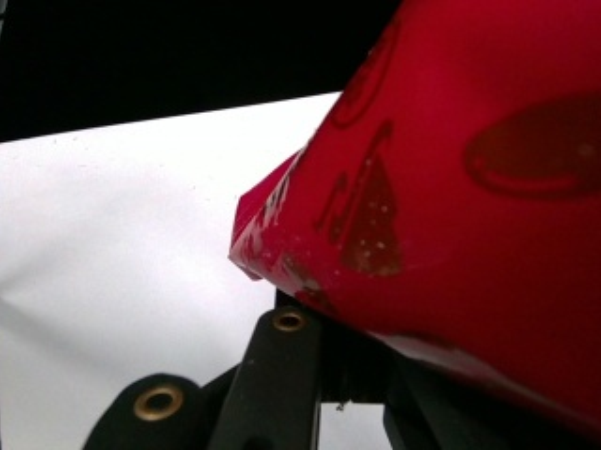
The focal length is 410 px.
Verify: the spot at (295,338) has smaller depth from the camera than the spot at (115,246). Return a boolean.
true
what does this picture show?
it's a close-up of a glossy red wrapped item at a black gripper, over a white surface.
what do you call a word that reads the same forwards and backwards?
a palindrome
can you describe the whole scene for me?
a shiny red package with darker printed shapes on it fills the right side of the view, right up close to the camera. black gripper parts with brass-coloured rings sit below it at the bottom. behind them is a plain white surface, with a black area along the top.
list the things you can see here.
a shiny red package, black gripper parts with brass-coloured rings, a white surface and a dark area beyond it.
Does the spot at (74,233) fall at a range of less than 50 cm from the camera? Return a boolean.
true
How far does the spot at (196,122) lie from the point of view of this shot? Use cm. Number only.
38.5
How much further away from here is the spot at (168,267) than the red bag @ (515,186)? Use cm. Number only.
18.6
